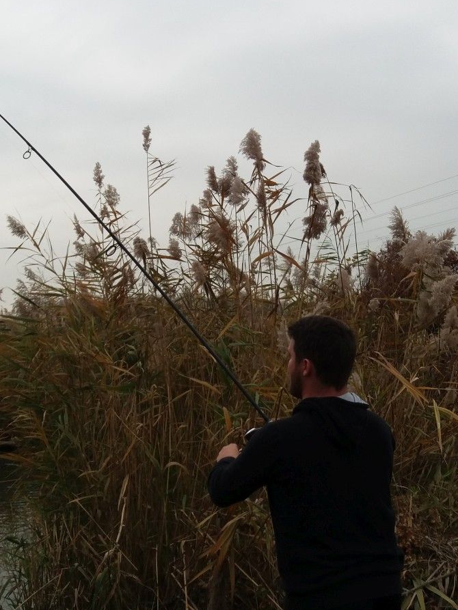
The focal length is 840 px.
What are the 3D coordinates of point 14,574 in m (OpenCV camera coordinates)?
(-1.17, 1.47, 4.51)

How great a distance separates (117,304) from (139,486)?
1076mm

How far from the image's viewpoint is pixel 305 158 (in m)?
4.75

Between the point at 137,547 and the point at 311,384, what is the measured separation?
5.51ft

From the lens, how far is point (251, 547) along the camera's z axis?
143 inches

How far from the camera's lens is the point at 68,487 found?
4.03 m

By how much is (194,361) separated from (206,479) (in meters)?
0.61

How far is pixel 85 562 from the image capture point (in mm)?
3778

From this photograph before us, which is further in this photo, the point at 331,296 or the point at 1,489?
the point at 1,489

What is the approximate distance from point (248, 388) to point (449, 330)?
116 cm

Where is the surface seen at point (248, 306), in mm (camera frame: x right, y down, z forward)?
(102, 8, 4427)

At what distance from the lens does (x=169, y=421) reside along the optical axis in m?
3.90

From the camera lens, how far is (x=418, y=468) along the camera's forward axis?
4323 millimetres

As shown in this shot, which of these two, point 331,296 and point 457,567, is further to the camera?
point 331,296

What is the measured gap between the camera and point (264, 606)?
359 centimetres

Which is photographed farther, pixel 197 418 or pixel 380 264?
pixel 380 264

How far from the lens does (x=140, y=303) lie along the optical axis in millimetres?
4474

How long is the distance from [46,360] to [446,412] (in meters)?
2.06

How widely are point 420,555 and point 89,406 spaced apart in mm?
1713

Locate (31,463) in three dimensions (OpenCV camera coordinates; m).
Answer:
(-1.01, 0.81, 4.22)

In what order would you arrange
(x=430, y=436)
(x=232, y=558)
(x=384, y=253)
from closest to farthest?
(x=232, y=558), (x=430, y=436), (x=384, y=253)

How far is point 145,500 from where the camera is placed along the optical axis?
379 centimetres

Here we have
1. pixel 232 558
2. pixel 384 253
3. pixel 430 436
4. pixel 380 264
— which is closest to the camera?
pixel 232 558
